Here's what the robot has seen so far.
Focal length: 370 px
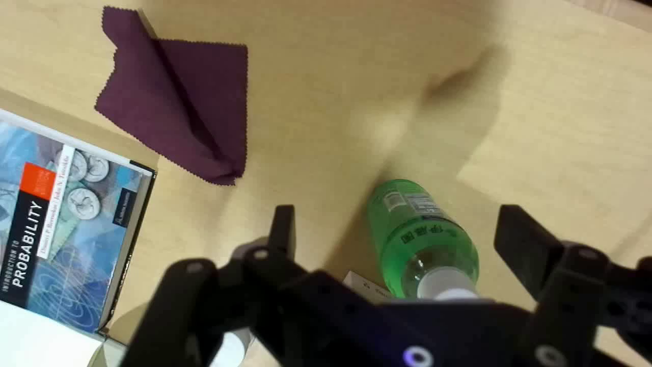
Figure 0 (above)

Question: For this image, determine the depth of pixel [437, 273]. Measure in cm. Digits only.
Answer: 21.9

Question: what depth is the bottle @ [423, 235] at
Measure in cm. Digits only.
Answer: 25.2

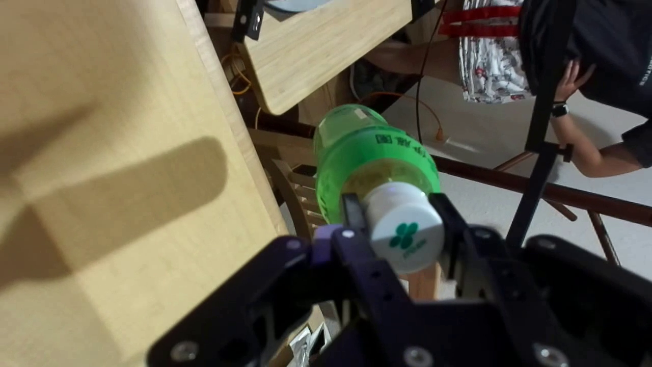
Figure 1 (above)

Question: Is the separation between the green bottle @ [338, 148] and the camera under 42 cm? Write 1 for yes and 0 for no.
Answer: 1

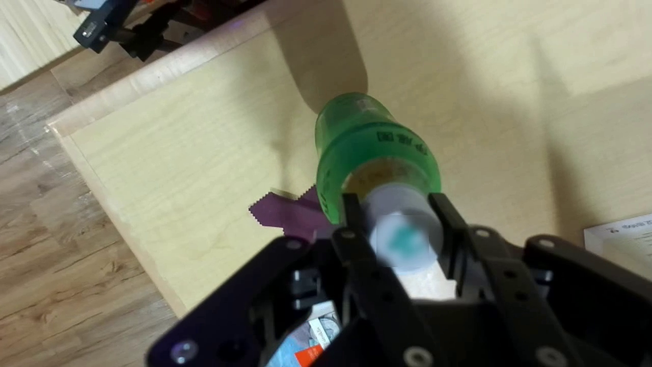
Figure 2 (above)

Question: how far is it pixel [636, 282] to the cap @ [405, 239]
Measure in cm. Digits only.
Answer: 6.9

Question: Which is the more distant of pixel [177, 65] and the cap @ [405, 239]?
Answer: pixel [177, 65]

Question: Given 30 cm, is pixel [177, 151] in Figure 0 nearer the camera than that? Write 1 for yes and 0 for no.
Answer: 0

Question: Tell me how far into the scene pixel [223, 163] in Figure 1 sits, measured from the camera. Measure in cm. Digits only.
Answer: 42.4

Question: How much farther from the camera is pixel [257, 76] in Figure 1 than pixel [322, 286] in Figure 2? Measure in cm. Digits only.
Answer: 34.3

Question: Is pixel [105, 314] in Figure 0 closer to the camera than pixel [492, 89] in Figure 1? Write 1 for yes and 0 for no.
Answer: 1

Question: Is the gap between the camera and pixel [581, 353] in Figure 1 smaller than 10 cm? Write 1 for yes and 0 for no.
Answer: 1

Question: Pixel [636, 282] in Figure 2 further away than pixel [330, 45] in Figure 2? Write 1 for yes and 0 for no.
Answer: 0

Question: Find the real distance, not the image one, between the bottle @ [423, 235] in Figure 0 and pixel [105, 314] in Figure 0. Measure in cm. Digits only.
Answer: 38.9

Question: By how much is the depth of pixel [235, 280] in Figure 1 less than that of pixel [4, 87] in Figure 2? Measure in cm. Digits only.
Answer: 31.7

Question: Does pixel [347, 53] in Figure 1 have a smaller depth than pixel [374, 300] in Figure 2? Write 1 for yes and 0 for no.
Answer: 0

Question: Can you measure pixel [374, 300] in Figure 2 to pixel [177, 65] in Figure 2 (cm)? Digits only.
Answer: 35.5

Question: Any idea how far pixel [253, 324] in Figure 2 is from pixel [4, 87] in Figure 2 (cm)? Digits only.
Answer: 49.6

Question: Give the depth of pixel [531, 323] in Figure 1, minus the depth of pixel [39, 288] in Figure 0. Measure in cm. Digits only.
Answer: -33.9

